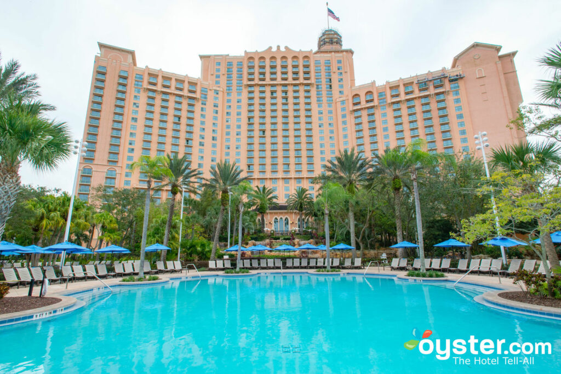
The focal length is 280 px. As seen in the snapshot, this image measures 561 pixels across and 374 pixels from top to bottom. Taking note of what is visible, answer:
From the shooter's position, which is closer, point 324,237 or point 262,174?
point 324,237

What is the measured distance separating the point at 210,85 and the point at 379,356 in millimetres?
73595

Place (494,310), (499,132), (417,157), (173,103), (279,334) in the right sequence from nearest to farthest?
(279,334) → (494,310) → (417,157) → (499,132) → (173,103)

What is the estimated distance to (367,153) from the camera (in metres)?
64.6

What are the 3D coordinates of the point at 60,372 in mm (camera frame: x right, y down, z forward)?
(-3629, 3055, 4566)

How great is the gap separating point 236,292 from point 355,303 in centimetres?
588

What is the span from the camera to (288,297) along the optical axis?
11.7 meters

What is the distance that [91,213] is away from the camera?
2594cm

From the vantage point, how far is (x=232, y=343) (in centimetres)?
601

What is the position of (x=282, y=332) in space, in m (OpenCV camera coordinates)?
(0.06, 3.54, 6.73)

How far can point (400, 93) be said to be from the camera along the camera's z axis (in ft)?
211

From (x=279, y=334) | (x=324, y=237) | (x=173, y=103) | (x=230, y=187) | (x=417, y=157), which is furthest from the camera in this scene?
(x=173, y=103)

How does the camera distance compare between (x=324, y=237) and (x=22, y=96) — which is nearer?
(x=22, y=96)

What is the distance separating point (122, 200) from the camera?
34.8 metres

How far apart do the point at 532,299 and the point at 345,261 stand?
53.5 feet

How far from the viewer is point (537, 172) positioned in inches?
394

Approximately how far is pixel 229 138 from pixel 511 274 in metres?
61.5

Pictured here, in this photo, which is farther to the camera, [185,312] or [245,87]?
[245,87]

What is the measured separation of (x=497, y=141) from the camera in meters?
54.3

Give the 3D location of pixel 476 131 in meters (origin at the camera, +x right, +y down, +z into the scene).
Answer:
(39.90, -11.24, 56.22)

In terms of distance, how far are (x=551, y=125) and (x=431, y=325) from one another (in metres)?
8.42

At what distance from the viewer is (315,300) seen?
10820mm

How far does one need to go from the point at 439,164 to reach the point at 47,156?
27307 millimetres
